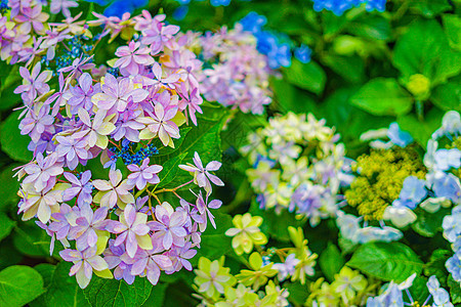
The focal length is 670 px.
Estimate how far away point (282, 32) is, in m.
0.95
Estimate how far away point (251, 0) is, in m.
0.98
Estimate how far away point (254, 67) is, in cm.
81.0
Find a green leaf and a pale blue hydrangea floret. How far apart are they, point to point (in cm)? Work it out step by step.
Green leaf: at (386, 261), depth ≈ 67.5 cm
Pale blue hydrangea floret: at (412, 192), depth ≈ 66.0 cm
Offset across the image ≈ 7.3 cm
Depth offset = 67.5 − 66.0 = 1.5 cm
Total distance = √(offset across the image² + depth offset²) = √(7.3² + 1.5²) = 7.5 cm
